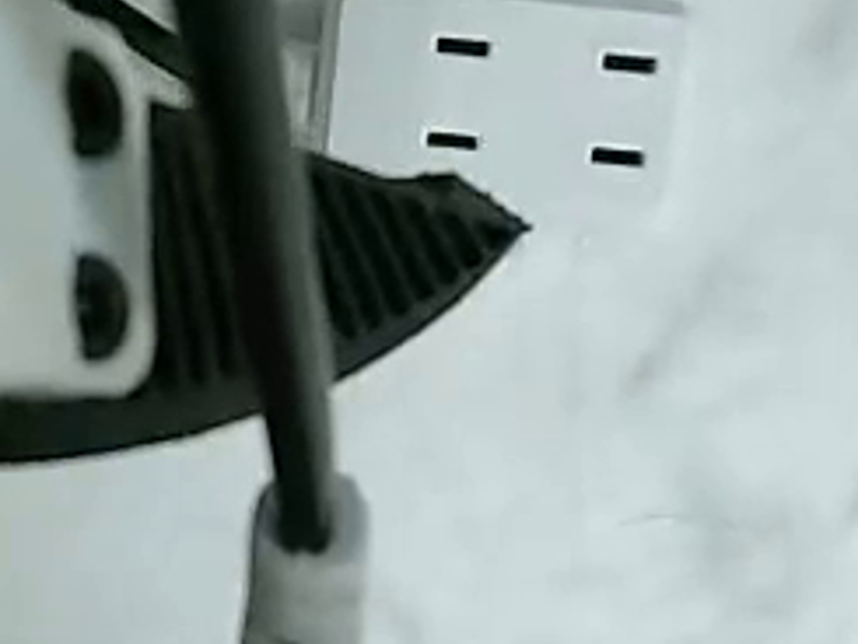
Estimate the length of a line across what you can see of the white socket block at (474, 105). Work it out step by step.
Physical span ≈ 5.0 cm
Opposite edges: (318, 96), (678, 117)
Span in pixels = √((678 - 318)² + (117 - 96)²) = 361 px
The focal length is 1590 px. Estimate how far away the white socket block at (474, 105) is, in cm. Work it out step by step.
Distance from the camera = focal length × physical span / span in pixels = 1590 × 5.0 / 361 = 22.0 cm
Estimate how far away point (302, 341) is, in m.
0.10
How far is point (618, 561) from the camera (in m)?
0.23
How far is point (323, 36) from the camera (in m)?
0.21
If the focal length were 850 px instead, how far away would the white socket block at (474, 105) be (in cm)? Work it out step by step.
Distance from the camera = focal length × physical span / span in pixels = 850 × 5.0 / 361 = 11.8 cm
